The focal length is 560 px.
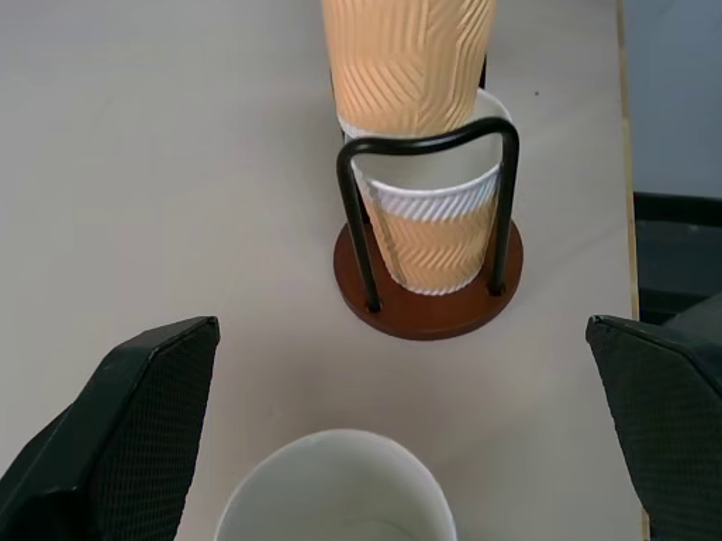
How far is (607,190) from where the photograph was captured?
0.335 meters

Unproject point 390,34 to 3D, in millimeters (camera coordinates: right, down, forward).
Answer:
(9, -77, 184)

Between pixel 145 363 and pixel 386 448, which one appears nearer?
pixel 145 363

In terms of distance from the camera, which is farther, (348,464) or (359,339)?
(359,339)

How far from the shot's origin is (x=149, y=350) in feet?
0.253

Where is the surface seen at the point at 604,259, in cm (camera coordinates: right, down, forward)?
(13.3, -0.6, 30.7)

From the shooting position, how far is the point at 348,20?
18.7 cm

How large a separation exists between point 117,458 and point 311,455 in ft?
0.421

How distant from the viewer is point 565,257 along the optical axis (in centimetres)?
31.1

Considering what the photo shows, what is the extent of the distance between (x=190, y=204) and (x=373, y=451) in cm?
25.0

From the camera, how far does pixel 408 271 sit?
28.3cm

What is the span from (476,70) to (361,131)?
49 mm

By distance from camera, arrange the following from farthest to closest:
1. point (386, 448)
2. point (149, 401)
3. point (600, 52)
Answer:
1. point (600, 52)
2. point (386, 448)
3. point (149, 401)

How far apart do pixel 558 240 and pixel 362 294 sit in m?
0.116

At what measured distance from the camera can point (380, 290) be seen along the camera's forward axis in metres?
0.306

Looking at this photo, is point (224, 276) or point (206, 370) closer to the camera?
point (206, 370)

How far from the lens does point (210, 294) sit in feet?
1.083

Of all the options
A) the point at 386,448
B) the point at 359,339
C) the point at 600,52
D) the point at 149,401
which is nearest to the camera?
the point at 149,401

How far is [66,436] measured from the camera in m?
0.062

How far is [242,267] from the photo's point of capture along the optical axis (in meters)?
0.338

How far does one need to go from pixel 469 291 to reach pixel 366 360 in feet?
0.216

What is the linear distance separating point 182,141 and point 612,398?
381 millimetres

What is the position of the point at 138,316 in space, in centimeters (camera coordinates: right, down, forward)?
(-13.3, 2.8, 32.7)
